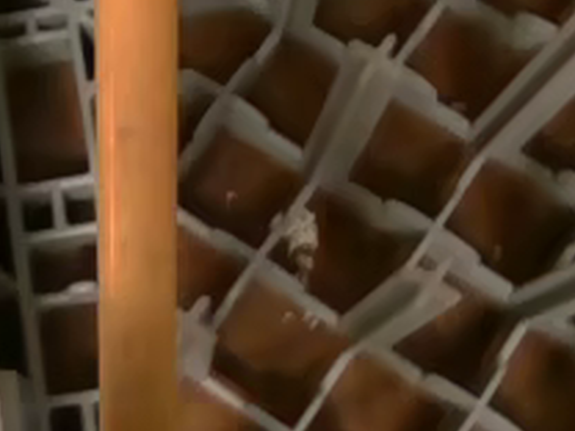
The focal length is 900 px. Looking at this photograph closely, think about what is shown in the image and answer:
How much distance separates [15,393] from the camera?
0.750ft

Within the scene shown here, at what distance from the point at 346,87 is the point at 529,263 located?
0.103 metres

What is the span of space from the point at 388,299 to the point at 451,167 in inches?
3.68

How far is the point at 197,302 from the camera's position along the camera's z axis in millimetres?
279

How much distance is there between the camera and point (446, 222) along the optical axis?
11.81 inches

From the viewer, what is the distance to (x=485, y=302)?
0.292 metres

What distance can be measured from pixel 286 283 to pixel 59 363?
0.242ft

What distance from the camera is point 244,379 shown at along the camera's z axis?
10.97 inches

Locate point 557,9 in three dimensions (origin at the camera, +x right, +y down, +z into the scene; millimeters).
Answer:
(87, -68, 324)

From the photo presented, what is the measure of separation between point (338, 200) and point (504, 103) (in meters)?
0.056

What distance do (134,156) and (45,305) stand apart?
0.642 ft

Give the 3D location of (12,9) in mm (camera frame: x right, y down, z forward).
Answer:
(-92, -69, 295)

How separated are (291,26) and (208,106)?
3.6 cm

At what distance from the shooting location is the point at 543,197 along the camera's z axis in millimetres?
302

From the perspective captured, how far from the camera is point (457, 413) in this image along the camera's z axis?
274 mm

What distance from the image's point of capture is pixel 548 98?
25.1cm

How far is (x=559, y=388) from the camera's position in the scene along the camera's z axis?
0.289m

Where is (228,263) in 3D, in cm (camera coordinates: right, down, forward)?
(-1.9, 1.5, 28.5)
